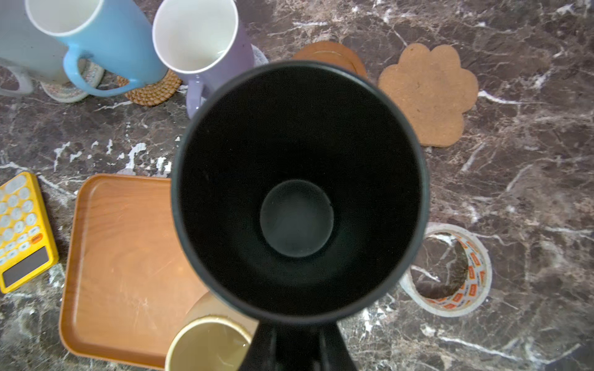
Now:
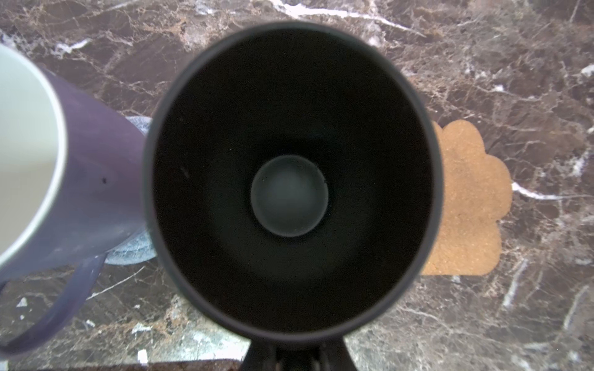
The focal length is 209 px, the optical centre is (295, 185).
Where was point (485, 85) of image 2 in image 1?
[471, 22]
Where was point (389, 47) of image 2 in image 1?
out of view
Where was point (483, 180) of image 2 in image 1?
[456, 85]
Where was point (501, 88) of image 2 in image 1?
[483, 24]
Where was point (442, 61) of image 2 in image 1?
[439, 6]
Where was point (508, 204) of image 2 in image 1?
[474, 102]
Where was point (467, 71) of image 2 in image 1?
[457, 12]
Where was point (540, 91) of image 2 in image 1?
[517, 26]
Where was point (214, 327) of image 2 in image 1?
hidden
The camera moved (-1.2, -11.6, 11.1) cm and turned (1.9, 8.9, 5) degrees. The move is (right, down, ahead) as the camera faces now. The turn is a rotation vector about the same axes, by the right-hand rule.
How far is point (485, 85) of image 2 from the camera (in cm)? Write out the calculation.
In image 1: (471, 22)
Lens distortion: small, but non-square pixels can throw off triangulation
Estimated depth ≈ 19.1 cm
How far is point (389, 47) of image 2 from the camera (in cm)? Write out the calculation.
In image 1: out of view, so can't triangulate
Estimated depth ≈ 19.0 cm
